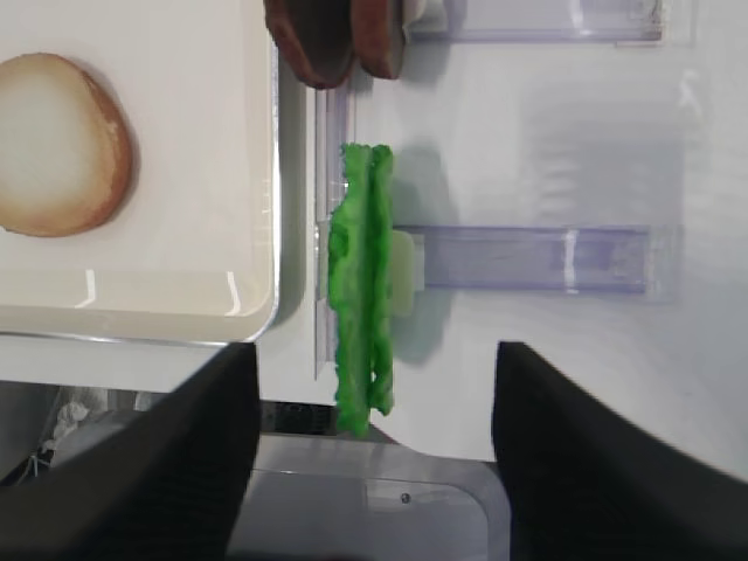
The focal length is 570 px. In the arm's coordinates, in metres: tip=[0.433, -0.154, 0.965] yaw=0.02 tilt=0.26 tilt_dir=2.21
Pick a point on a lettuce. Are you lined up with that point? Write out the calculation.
Lettuce: at (361, 282)
Going straight down, the gripper lands at: (421, 267)
Error right in the image ~ -0.017 m
Error up in the image ~ 0.006 m (as if seen from straight overhead; perspective puts the point's pixel below the landing spot)
Image right, in the arm's axes = (cos(yaw), sin(yaw)) = (cos(0.02), sin(0.02)) = (1.000, 0.020)
Image up, in the arm's axes = (-sin(yaw), cos(yaw)) = (-0.020, 1.000)
Move = error right * image right + error up * image up = -0.017 * (1.000, 0.020) + 0.006 * (-0.020, 1.000) = (-0.017, 0.006) m
Target = tip + move = (0.433, -0.154) + (-0.017, 0.006) = (0.416, -0.148) m
Distance to move = sqrt((-0.017)**2 + 0.006**2) = 0.018 m
Lined up (within 0.02 m)? 0.018 < 0.02, so yes
